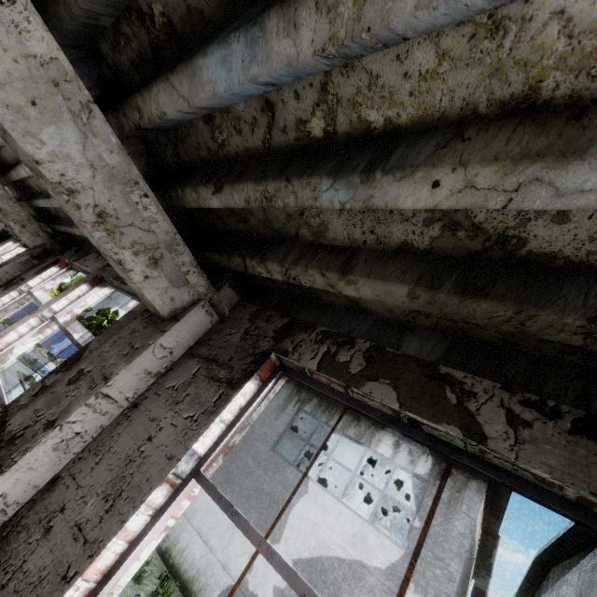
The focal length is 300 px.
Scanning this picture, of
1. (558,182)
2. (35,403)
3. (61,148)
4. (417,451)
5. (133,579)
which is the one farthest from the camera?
(417,451)

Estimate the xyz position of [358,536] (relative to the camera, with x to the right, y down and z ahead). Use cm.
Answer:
(185, 731, 916)

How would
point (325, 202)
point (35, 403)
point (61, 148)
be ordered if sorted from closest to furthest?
point (325, 202) < point (61, 148) < point (35, 403)

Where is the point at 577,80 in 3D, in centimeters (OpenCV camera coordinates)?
(71, -55, 76)

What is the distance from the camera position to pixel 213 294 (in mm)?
2383

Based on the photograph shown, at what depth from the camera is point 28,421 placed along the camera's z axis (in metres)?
1.95

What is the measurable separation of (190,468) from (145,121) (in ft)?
6.61

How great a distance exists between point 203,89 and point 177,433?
5.95 ft

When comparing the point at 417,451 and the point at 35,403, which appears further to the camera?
the point at 417,451

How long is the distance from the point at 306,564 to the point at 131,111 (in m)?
11.8

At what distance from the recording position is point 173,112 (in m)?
1.53

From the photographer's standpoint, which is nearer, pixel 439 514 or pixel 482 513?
pixel 439 514

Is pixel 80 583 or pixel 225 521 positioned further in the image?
pixel 225 521

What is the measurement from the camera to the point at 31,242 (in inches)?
241

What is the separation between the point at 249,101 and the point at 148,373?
6.14ft

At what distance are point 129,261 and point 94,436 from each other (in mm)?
1182

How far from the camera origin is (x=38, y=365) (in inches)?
845

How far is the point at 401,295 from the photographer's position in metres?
1.41

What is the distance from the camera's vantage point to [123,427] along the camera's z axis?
6.44ft

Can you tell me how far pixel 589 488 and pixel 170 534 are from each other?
45.8 ft

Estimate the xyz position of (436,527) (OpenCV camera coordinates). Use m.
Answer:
(4.03, 6.71, 8.74)

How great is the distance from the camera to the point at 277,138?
145 centimetres

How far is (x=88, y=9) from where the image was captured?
1.46m
